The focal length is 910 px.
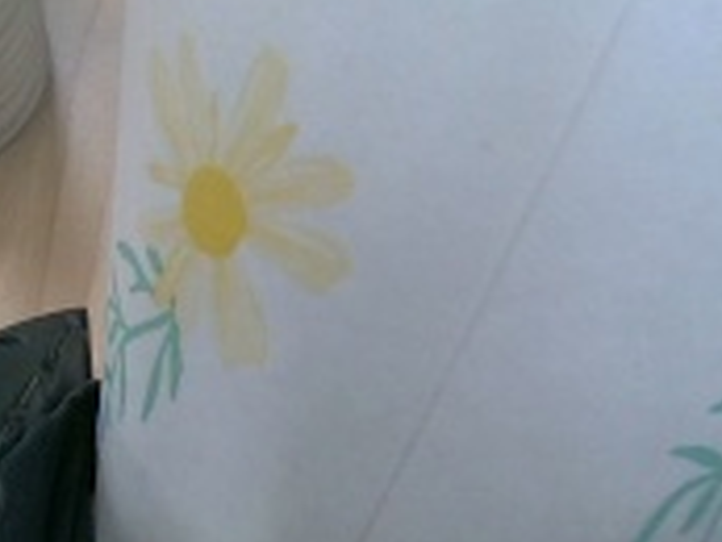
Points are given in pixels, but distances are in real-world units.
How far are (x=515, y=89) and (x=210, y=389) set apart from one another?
1.19 inches

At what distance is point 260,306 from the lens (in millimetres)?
63

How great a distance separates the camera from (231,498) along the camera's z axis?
0.067 metres

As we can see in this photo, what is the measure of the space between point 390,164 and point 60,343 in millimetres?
47

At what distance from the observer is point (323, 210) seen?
0.060 meters

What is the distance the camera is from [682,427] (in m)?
0.064

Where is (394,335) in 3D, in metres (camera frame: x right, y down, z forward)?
(0.002, 0.004, 0.061)

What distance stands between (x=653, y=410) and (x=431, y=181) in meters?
0.022

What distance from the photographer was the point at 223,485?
0.068 m

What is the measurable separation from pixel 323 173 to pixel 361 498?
0.91 inches

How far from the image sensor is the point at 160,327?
6.9cm

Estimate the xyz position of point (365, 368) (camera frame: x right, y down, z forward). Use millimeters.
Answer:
(0, 7, 62)

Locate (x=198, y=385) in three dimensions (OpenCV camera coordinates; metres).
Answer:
(-0.012, 0.009, 0.067)

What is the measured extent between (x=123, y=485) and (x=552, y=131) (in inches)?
1.83

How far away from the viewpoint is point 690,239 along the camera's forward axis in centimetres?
6.0

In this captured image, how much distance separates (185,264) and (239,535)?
0.021 metres

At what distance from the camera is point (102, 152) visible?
22.4cm

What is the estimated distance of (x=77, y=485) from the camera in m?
0.087
